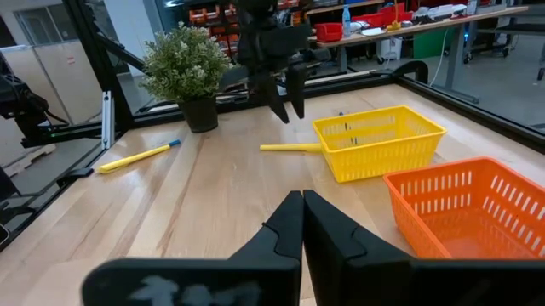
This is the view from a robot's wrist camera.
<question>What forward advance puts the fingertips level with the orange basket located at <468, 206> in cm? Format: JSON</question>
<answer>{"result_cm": 15.3}</answer>
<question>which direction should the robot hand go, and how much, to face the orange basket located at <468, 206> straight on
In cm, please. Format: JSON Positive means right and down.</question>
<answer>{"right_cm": 19.5, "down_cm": 9.7}</answer>
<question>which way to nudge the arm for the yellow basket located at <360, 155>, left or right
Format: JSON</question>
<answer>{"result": "right"}</answer>
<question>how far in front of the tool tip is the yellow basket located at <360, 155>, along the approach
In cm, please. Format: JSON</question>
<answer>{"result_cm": 22.4}</answer>
